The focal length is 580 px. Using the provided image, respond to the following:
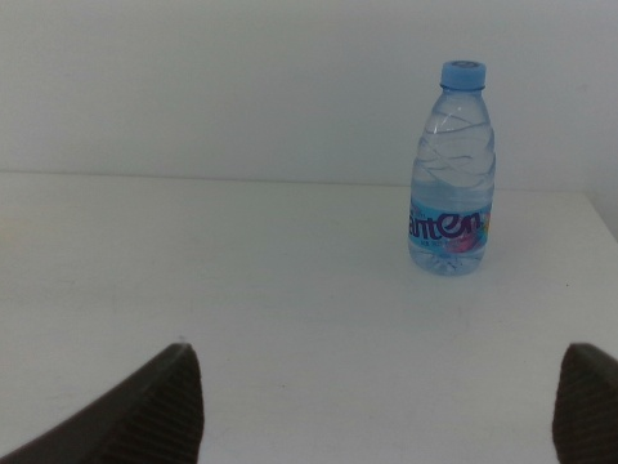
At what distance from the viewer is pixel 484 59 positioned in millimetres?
562

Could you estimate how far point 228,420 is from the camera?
34.2 centimetres

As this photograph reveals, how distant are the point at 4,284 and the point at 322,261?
247mm

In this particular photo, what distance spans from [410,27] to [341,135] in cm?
13.0

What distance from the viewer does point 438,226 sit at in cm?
44.8

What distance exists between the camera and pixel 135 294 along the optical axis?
456 millimetres

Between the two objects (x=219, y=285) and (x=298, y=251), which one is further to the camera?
(x=298, y=251)

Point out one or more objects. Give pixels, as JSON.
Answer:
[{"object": "water bottle", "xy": [455, 174]}]

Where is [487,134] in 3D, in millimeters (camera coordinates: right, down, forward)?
(131, -72, 422)

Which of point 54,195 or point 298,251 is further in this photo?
point 54,195

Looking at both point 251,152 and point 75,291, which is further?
point 251,152

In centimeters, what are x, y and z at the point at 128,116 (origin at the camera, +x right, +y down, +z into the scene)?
(-19.6, -12.5, 65.0)

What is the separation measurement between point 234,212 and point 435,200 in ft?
0.718

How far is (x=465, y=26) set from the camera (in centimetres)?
55.1

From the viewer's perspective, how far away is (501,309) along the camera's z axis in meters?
0.429

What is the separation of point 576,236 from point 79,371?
0.428m

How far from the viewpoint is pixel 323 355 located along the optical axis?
1.282ft

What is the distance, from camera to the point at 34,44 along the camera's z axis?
625 mm
